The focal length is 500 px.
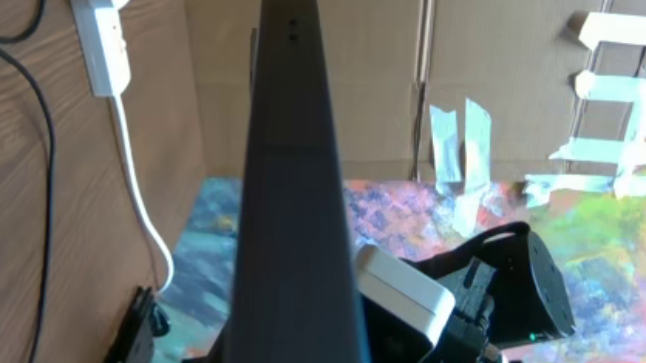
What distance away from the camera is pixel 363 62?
3.044 ft

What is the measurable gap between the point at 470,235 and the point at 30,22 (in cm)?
95.7

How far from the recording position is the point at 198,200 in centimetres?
105.6

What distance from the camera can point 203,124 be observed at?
98.8 cm

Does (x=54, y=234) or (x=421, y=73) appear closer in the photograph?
(x=54, y=234)

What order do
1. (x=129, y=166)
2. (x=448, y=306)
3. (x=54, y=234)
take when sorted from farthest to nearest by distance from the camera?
1. (x=129, y=166)
2. (x=54, y=234)
3. (x=448, y=306)

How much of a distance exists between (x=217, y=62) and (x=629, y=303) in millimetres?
1079

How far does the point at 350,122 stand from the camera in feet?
3.24

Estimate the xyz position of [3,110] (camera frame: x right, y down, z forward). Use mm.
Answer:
(-260, -58, 390)

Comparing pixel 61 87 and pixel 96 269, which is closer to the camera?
pixel 61 87

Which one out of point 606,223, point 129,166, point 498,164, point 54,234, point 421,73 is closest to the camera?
point 54,234

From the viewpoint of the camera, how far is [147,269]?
0.72m

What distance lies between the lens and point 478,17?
0.89 m

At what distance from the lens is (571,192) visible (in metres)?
1.07

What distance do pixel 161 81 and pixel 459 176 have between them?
2.036ft

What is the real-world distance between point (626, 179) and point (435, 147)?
40.7cm

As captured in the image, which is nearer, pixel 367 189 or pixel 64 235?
pixel 64 235

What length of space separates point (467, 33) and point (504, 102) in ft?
0.52

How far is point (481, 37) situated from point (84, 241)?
0.74m

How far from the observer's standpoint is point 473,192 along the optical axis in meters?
1.08

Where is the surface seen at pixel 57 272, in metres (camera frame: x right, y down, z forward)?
(-0.260, 0.089, 0.484)

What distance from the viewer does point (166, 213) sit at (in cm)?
80.1

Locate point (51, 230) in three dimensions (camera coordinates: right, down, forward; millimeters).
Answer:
(-258, 47, 466)
